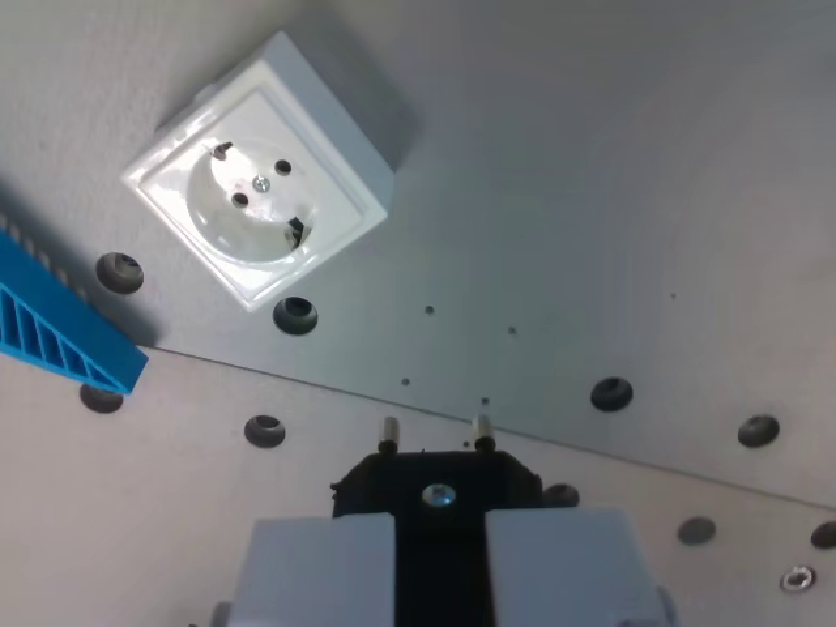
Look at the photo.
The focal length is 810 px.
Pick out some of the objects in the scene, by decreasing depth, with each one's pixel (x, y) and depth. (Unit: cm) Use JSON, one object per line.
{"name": "blue plastic part", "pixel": [43, 324], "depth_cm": 29.0}
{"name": "white power socket", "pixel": [265, 176], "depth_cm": 26.4}

